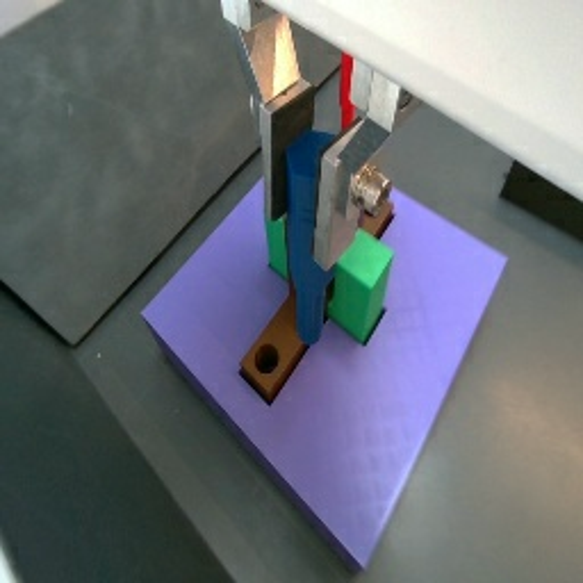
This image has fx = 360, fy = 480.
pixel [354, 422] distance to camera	258 millimetres
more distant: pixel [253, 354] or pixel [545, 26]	pixel [253, 354]
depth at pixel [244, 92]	461 millimetres
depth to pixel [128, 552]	204 millimetres
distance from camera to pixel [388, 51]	73 millimetres
